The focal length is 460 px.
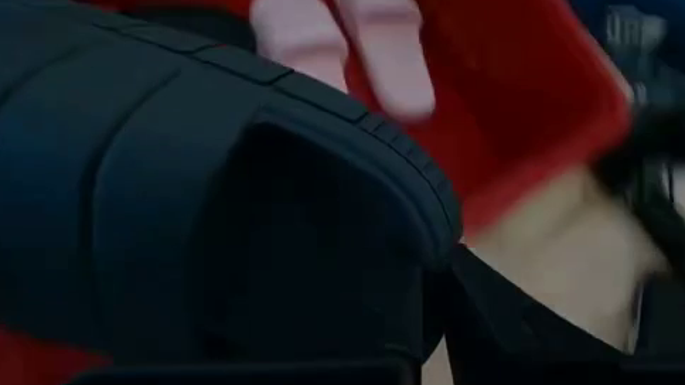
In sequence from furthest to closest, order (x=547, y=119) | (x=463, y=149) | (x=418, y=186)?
(x=463, y=149) → (x=547, y=119) → (x=418, y=186)

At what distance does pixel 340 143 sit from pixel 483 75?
53.0 centimetres

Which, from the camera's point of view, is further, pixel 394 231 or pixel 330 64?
pixel 330 64

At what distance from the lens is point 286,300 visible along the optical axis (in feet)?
0.422

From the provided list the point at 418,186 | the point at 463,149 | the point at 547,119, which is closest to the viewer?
the point at 418,186

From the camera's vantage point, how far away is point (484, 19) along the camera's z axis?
0.542 m

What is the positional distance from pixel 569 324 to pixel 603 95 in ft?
1.576

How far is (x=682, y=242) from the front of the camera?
2.098 ft

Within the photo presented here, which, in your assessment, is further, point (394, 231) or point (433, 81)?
point (433, 81)

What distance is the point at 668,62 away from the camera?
1.469 m

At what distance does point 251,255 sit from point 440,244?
53 mm

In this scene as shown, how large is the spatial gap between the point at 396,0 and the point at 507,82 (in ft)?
0.614

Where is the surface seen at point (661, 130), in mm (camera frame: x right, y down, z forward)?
(449, -87, 599)

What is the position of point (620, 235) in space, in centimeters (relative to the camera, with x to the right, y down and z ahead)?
(42.6, 6.6, 66.0)

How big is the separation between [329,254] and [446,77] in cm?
56.9

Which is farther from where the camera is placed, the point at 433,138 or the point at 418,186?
the point at 433,138

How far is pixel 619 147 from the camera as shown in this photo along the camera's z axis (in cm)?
68.4

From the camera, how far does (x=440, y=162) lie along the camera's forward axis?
0.606m

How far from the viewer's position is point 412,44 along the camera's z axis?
62.7 cm

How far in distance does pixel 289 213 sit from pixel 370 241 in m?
0.024

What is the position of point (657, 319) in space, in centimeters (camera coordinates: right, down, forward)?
(43.8, 17.7, 59.5)

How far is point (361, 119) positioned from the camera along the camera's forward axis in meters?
0.114

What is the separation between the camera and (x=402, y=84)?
60.1cm
